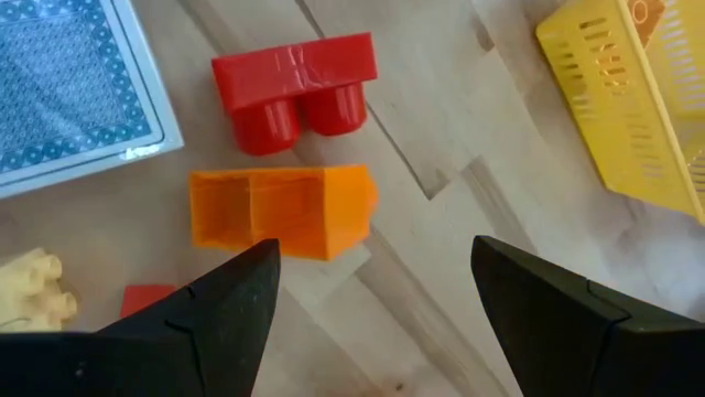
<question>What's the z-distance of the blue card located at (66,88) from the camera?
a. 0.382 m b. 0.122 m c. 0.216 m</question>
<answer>b. 0.122 m</answer>
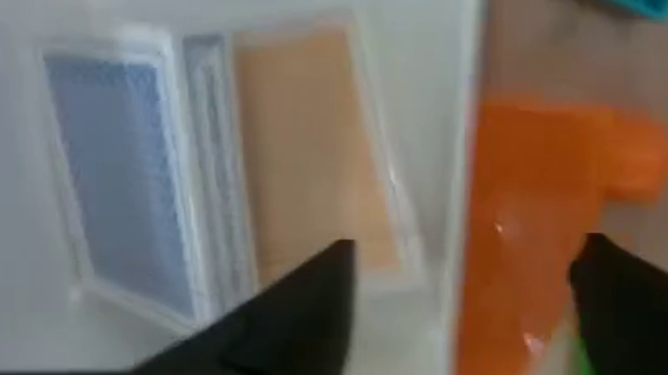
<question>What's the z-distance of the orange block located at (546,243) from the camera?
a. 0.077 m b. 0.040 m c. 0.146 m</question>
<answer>c. 0.146 m</answer>
